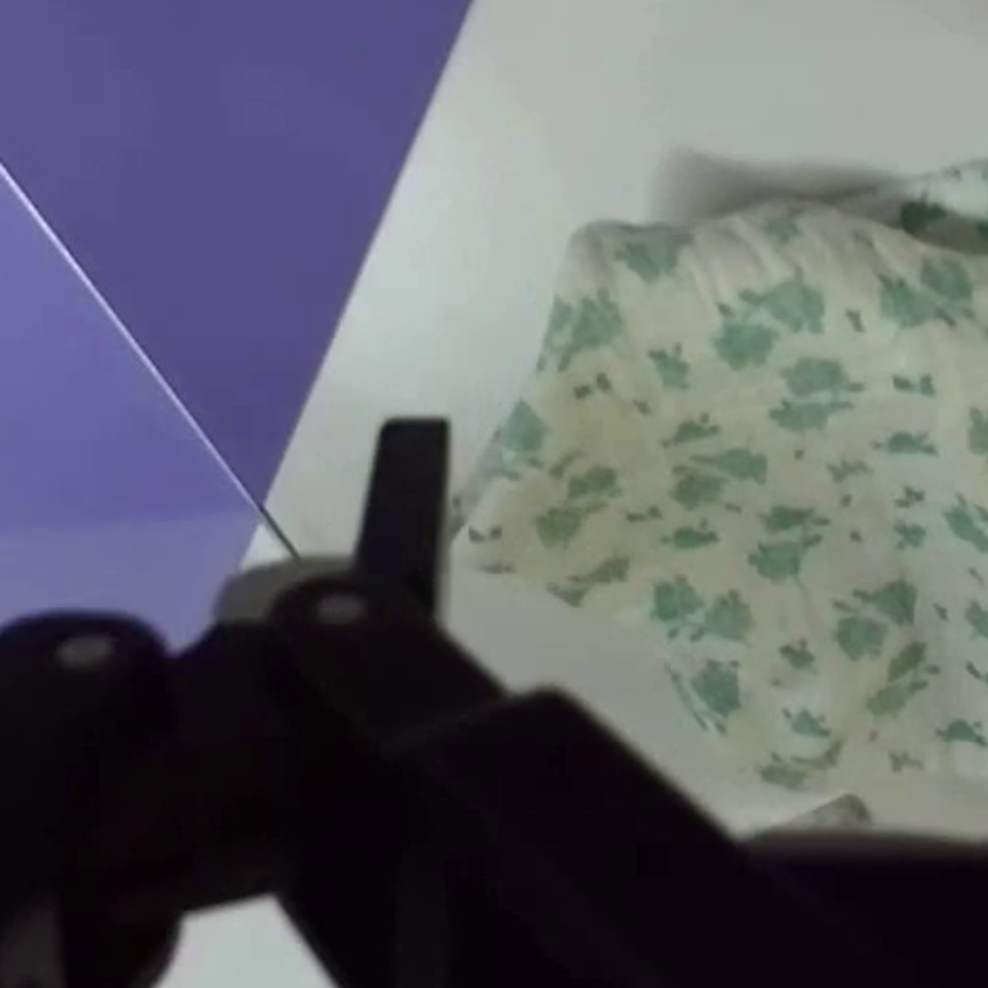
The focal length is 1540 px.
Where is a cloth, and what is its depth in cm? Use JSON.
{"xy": [797, 476], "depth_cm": 44.7}
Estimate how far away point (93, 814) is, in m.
0.099
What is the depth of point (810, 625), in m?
0.456
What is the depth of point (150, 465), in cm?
48.1
